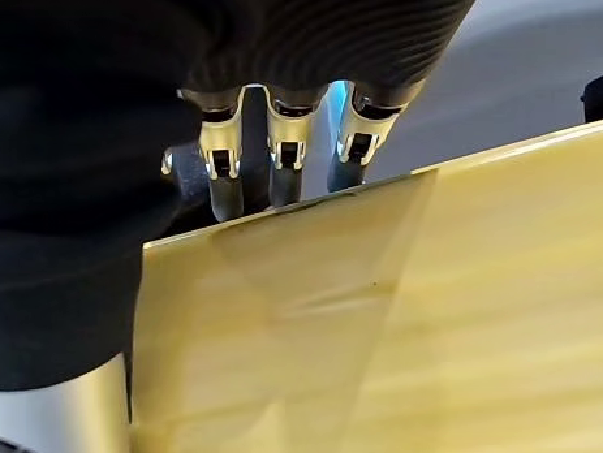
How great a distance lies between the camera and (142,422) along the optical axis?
0.091m

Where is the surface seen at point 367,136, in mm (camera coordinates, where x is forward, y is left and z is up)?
(132, -20, 27)

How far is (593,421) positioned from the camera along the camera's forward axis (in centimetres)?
7.9

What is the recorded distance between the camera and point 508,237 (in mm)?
82

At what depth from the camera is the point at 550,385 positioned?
0.080 m

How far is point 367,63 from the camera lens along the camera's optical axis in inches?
3.17

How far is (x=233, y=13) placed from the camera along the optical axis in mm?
58

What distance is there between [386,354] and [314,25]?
0.201ft

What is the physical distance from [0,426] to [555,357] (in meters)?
0.100

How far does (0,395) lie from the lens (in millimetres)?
58

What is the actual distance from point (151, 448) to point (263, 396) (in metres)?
0.032

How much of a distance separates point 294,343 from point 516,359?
0.043 metres

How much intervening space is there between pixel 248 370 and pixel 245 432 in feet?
0.048

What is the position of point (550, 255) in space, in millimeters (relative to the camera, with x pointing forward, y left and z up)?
(81, -46, -6)

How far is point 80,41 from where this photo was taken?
0.145 feet

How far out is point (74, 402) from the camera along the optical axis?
63 mm

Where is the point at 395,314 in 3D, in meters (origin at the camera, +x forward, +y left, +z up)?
(0.084, -0.019, -0.018)
